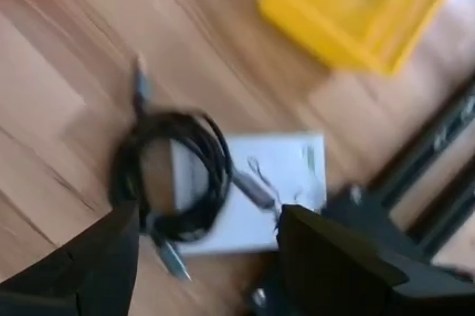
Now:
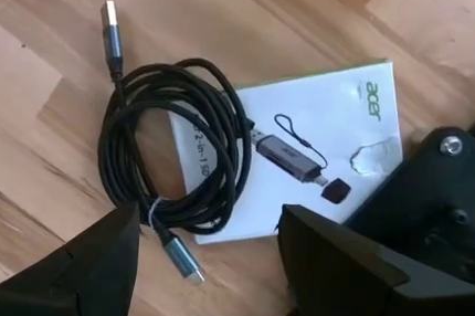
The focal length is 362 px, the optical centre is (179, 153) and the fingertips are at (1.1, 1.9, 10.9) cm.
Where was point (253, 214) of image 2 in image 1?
[223, 232]
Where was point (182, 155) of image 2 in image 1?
[178, 178]
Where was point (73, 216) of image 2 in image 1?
[71, 223]
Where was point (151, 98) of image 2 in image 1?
[162, 133]
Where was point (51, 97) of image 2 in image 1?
[72, 119]
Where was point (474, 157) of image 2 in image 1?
[368, 203]
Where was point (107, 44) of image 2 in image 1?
[134, 88]
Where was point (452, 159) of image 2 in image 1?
[356, 204]
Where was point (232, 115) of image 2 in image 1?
[221, 153]
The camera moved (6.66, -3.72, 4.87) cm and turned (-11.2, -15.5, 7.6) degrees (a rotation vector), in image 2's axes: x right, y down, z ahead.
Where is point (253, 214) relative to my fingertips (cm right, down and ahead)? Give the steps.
Match in image 1: (223, 232)
Lens distortion: small
With the camera's turn undone = (223, 232) rotated by (11.2, 15.5, -7.6) degrees = (332, 149)
Shift in x = 332 − 253 = 79 px
Pixels from centre = 332 − 179 = 153 px
Depth = (focal length × move right − pixels from centre × move ahead) ÷ shift = (362 × 6.66 − 153 × 4.87) ÷ 79 = (2410.92 − 745.11) ÷ 79 = 1665.81 ÷ 79 = 21.1 cm
Right of the camera = (x − centre x) × depth ÷ focal length = (253 − 179) × 21.1 ÷ 362 = 4.3 cm
Down from the camera = (y − centre y) × depth ÷ focal length = (214 − 153) × 21.1 ÷ 362 = 3.6 cm
Offset = (right, down, depth) − fingertips = (4.3, 3.6, 21.1) − (1.1, 1.9, 10.9) = (3.2, 1.7, 10.2) cm
Would the fingertips close on that exact spot? no
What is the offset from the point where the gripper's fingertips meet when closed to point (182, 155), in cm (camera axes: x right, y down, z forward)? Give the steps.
Match in image 1: (178, 178)
Lens distortion: small
With the camera's turn undone = (178, 178) rotated by (11.2, 15.5, -7.6) degrees = (277, 99)
Shift in x = 277 − 182 = 95 px
Pixels from centre = 277 − 179 = 98 px
Depth = (focal length × move right − pixels from centre × move ahead) ÷ shift = (362 × 6.66 − 98 × 4.87) ÷ 95 = (2410.92 − 477.26) ÷ 95 = 1933.66 ÷ 95 = 20.4 cm
Right of the camera = (x − centre x) × depth ÷ focal length = (182 − 179) × 20.4 ÷ 362 = 0.2 cm
Down from the camera = (y − centre y) × depth ÷ focal length = (155 − 153) × 20.4 ÷ 362 = 0.1 cm
Offset = (right, down, depth) − fingertips = (0.2, 0.1, 20.4) − (1.1, 1.9, 10.9) = (-0.9, -1.8, 9.5) cm
Would the fingertips close on that exact spot? no
